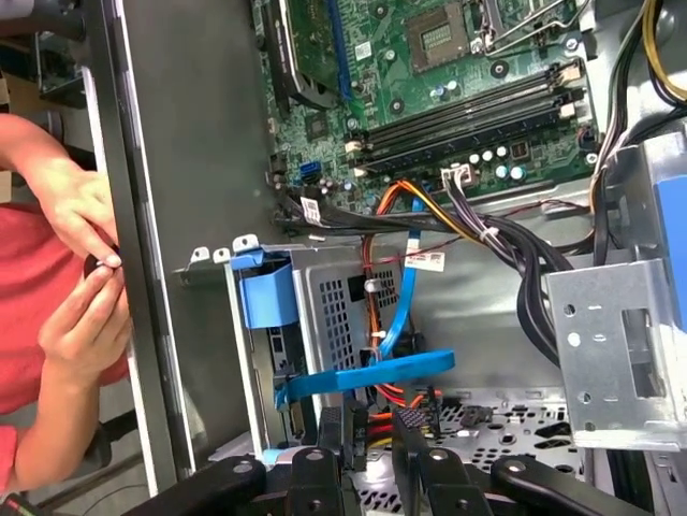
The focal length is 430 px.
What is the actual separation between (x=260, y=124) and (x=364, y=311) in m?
0.200

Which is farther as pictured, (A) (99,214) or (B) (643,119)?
(A) (99,214)

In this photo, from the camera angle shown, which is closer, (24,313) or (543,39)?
(543,39)

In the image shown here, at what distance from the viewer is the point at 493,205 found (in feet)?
0.980

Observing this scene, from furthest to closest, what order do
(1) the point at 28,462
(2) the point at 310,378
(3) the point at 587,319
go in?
(1) the point at 28,462, (2) the point at 310,378, (3) the point at 587,319

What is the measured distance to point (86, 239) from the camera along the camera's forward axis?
457mm

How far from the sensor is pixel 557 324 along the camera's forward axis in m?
0.147

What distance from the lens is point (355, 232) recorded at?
282 millimetres

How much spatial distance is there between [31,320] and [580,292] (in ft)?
2.484

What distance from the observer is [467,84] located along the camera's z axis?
297mm

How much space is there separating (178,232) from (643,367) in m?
0.237

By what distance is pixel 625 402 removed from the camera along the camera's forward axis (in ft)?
0.454

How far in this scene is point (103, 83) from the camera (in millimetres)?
244

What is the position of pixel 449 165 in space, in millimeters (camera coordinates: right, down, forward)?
(76, -69, 299)

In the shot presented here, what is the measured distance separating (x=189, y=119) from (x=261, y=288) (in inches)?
5.73

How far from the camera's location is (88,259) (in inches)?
18.68

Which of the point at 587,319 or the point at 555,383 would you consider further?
the point at 555,383

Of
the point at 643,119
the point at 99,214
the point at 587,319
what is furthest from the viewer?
the point at 99,214

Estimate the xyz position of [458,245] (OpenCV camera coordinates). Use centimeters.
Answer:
(9.0, -1.3, 32.4)

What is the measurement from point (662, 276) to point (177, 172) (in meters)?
0.252

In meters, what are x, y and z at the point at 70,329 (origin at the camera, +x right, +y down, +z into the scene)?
(-0.294, 0.072, 0.459)

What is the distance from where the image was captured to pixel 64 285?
69.2 centimetres

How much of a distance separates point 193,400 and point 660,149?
256mm
